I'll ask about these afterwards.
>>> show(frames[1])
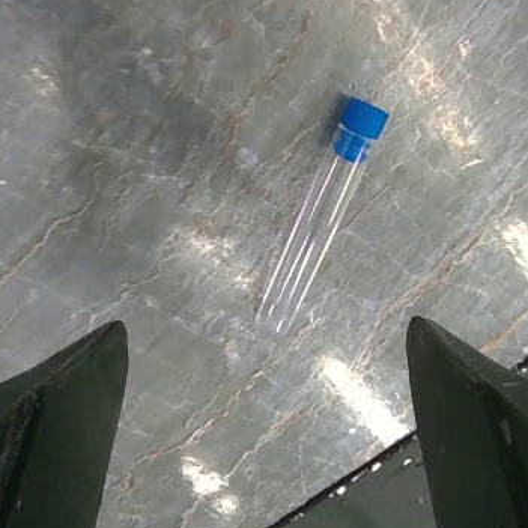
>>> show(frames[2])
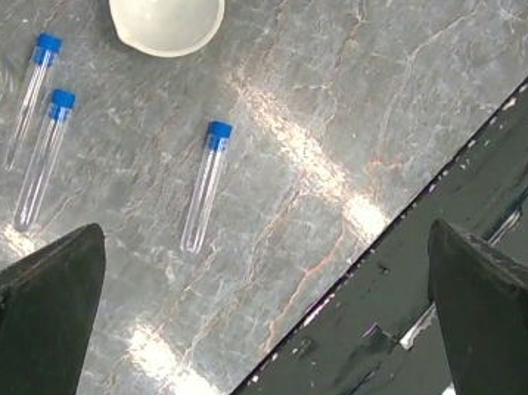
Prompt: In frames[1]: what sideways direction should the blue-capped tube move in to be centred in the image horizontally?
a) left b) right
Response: a

